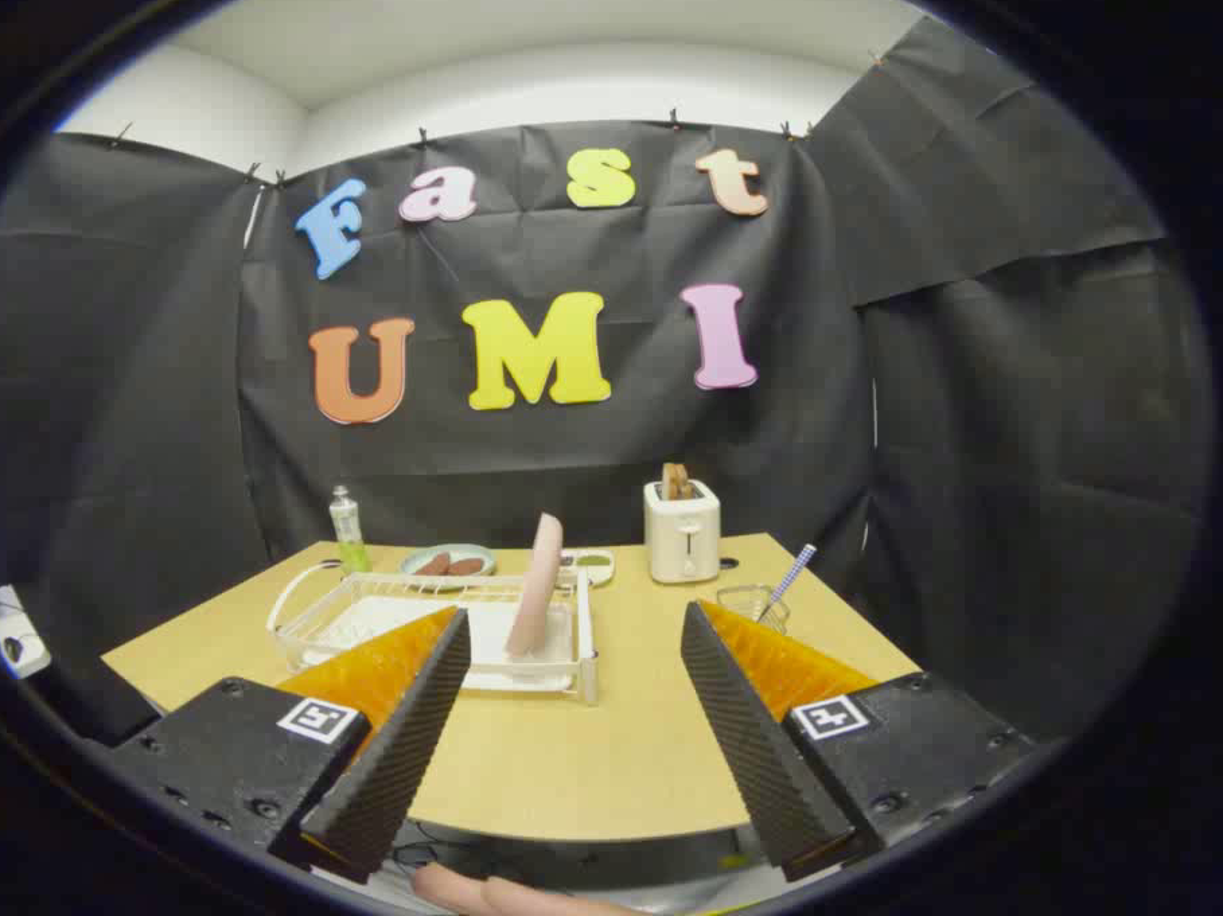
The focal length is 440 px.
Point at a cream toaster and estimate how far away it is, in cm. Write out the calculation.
Position in the image: (682, 530)
Endpoints: (644, 533), (718, 529)
Span in the image = √((718 − 644)² + (533 − 529)²) = 74 px
Physical span ≈ 12.8 cm
Distance from the camera = focal length × physical span ÷ span in the image = 440 × 12.8 ÷ 74 = 76.1 cm
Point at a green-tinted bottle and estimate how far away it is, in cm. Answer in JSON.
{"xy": [346, 527], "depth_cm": 75.5}
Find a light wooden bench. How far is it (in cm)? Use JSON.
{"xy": [567, 755], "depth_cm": 29.6}
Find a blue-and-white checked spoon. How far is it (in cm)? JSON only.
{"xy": [789, 579], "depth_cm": 43.5}
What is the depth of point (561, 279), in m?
0.990
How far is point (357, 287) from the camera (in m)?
0.983
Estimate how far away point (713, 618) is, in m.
0.129
